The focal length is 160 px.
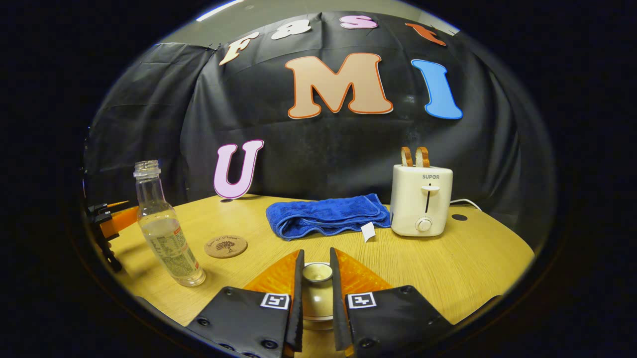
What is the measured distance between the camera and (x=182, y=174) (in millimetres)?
767

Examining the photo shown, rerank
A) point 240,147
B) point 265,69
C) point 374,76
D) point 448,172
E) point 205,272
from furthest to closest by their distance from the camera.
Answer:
point 240,147 > point 265,69 > point 374,76 > point 448,172 > point 205,272

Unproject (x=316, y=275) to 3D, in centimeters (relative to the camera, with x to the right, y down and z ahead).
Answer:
(-0.2, 8.6, 11.1)

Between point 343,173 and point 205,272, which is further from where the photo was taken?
point 343,173

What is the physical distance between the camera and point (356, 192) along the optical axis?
0.615m

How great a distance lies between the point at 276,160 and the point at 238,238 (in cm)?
43.5

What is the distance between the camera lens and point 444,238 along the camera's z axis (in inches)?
10.95

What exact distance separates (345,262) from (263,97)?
0.741 metres

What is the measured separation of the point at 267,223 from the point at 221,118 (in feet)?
2.323

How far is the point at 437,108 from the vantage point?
0.406 m

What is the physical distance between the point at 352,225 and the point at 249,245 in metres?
0.254

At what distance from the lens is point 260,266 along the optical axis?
0.230 meters

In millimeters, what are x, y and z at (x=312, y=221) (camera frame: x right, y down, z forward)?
(-14, 104, 366)

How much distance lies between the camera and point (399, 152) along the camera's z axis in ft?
1.704

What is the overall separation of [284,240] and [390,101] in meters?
0.596

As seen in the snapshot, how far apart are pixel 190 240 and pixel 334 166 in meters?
0.552

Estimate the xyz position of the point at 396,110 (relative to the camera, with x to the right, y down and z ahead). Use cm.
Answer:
(27.6, -29.1, 46.6)

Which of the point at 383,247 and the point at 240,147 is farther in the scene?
the point at 240,147

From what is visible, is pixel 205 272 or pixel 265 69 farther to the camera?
pixel 265 69

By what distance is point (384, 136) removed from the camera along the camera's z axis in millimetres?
514

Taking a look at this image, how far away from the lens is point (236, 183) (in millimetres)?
680

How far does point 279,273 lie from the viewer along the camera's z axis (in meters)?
0.096

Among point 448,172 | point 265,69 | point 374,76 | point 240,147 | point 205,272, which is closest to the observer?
point 205,272
